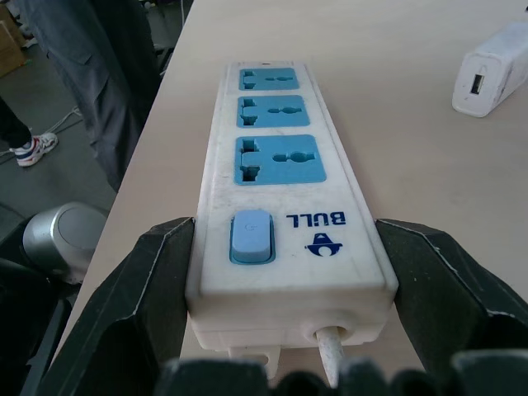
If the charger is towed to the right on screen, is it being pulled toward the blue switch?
No

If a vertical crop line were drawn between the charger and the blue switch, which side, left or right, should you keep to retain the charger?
Right

